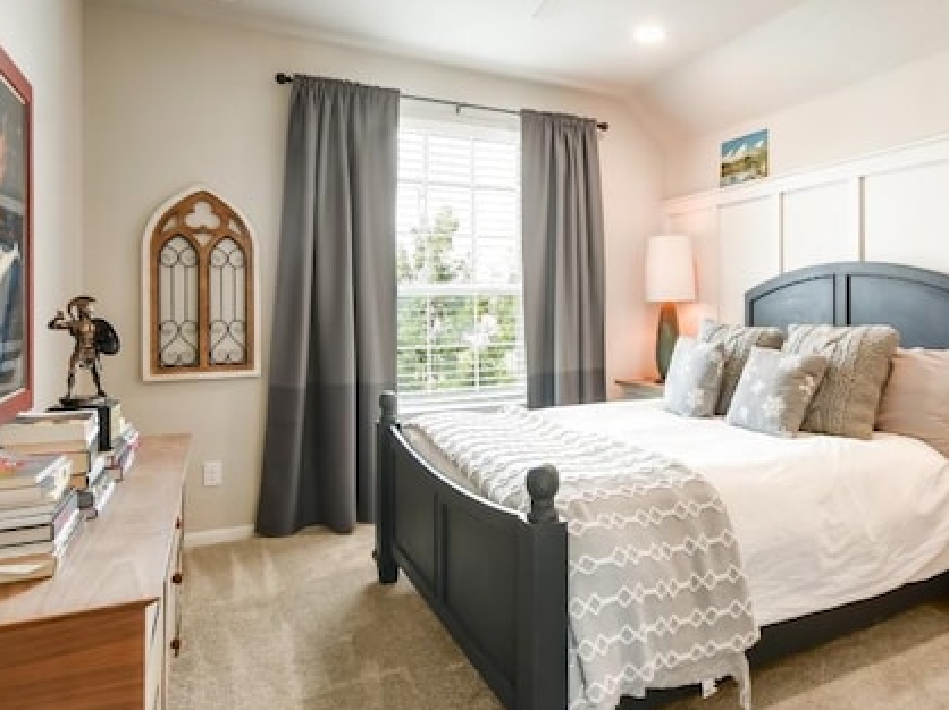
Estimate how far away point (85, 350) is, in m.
2.096
